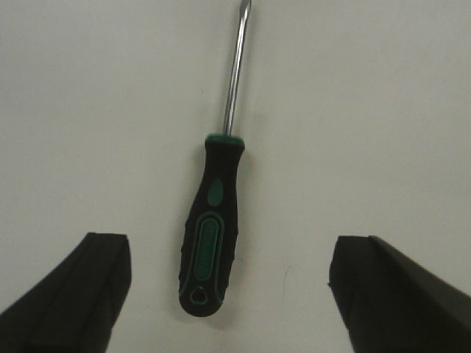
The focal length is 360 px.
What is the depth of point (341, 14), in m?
0.257
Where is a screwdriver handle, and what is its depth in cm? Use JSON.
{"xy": [211, 231], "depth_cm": 21.2}
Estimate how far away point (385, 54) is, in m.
0.253
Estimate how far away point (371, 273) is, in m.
0.095
